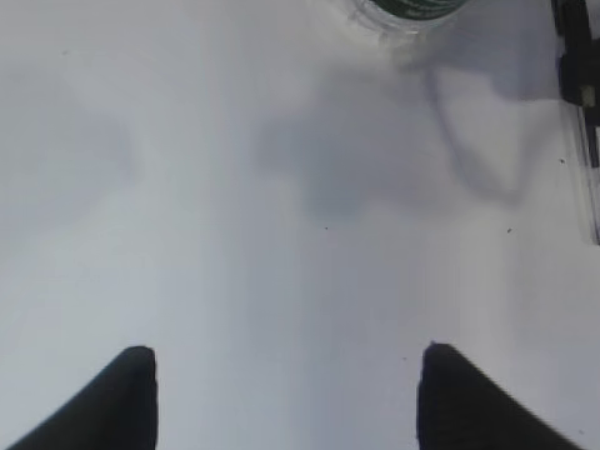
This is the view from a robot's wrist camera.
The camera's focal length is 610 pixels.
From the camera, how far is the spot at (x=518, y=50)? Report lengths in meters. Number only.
0.284
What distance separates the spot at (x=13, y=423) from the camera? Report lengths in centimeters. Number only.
25.3
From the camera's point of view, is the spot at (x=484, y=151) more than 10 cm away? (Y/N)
Y
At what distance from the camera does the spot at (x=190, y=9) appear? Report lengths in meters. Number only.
0.261
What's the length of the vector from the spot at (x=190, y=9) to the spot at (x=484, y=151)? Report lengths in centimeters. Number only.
14.4
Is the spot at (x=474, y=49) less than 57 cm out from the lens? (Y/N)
Y
